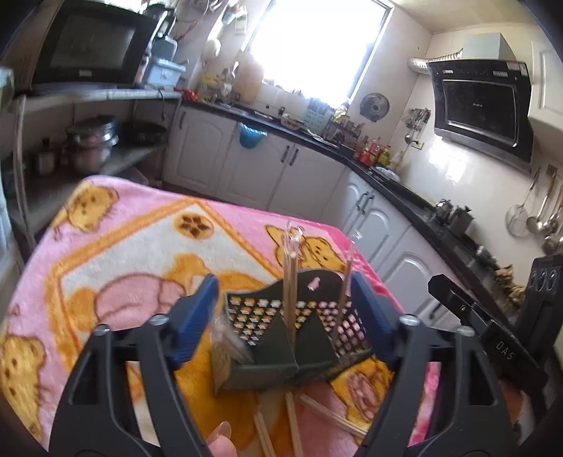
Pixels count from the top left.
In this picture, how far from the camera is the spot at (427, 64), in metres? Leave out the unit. 0.97
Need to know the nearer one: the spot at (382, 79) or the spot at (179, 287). spot at (179, 287)
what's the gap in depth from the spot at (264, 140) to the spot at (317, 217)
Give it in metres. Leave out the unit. 0.33
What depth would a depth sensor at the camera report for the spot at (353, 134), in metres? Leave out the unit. 1.76
